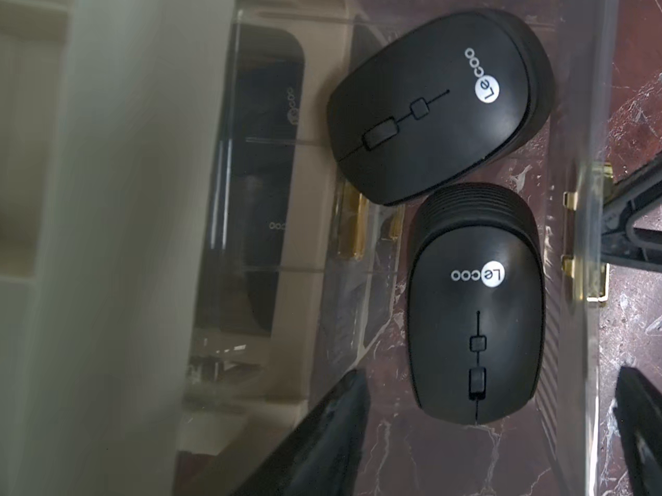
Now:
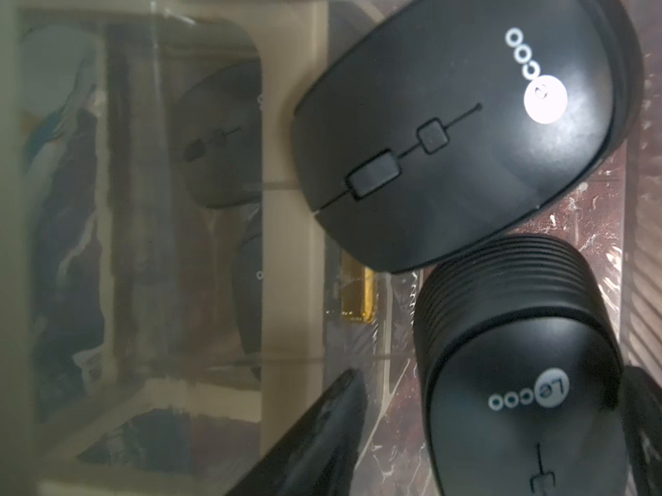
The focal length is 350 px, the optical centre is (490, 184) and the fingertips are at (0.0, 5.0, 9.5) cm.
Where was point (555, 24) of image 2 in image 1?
[494, 48]
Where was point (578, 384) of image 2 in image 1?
[509, 274]
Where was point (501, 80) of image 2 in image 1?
[462, 77]
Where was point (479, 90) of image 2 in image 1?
[448, 82]
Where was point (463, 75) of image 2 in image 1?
[439, 73]
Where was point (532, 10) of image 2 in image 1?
[481, 40]
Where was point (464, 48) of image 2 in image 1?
[441, 57]
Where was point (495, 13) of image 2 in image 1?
[460, 40]
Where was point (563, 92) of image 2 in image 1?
[497, 85]
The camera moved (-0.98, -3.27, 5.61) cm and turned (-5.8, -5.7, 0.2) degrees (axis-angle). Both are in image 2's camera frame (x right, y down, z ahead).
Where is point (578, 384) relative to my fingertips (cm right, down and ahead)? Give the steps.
In image 1: (509, 274)
Lens distortion: small
Corrected for the turn = (509, 274) rotated by (5.8, 5.7, -0.2) degrees = (544, 238)
Parallax in y = 238 - 384 = -146 px
Pixels from centre = 238 - 184 = 54 px
Depth = (focal length · move down - pixels from centre · move ahead) / parallax = (350 · (-3.27) - 54 · 5.61) / (-146) = (-1144.5 - 302.94) / (-146) = -1447.44 / (-146) = 9.9 cm
Right of the camera ≈ 2.5 cm
Down from the camera ≈ 5.3 cm
Offset = (right, down, depth) - fingertips = (2.5, 5.3, 9.9) - (0.0, 5.0, 9.5) = (2.5, 0.3, 0.4) cm
Would the fingertips close on that exact spot? maybe
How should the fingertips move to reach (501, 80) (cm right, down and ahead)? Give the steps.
In image 1: (462, 77)
Lens distortion: small, but non-square pixels can throw off triangulation
Depth by eye ≈ 8.0 cm
Right of the camera ≈ 0.3 cm
Down from the camera ≈ -2.2 cm
Offset = (right, down, depth) - fingertips = (0.3, -2.2, 8.0) - (0.0, 5.0, 9.5) = (0.3, -7.2, -1.5) cm
Would the fingertips close on that exact spot? no
